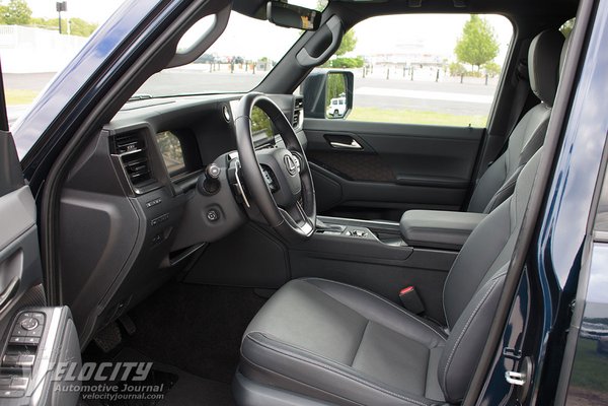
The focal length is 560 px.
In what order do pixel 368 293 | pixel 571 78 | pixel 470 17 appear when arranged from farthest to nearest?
pixel 470 17 → pixel 368 293 → pixel 571 78

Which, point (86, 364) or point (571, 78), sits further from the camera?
point (86, 364)

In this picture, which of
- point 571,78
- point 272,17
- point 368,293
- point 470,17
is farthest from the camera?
point 470,17

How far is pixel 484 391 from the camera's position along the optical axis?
1.14m

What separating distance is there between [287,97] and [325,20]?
48 cm

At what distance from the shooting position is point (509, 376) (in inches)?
42.2

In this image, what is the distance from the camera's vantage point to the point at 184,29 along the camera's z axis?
1433 mm

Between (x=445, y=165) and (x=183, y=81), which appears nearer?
(x=183, y=81)

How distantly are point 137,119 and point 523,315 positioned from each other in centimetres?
120

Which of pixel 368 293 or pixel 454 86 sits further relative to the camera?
pixel 454 86

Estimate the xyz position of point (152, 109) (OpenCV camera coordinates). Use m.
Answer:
(-0.51, -0.32, 1.91)

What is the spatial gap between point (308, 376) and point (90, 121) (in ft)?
2.84

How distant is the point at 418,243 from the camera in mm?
2270

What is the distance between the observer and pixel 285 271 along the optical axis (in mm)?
2379

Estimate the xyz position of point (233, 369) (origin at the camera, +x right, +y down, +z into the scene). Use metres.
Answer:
(-0.29, 0.69, 2.35)

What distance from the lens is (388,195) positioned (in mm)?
3467

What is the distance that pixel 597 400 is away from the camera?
958 mm

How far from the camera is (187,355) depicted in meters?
2.38

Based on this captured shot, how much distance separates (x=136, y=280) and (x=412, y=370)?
0.92 m

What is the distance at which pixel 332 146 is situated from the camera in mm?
3576

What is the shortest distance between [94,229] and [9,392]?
62 cm

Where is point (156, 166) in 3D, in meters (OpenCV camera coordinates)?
(-0.46, -0.11, 1.77)

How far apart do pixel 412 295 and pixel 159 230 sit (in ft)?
3.37
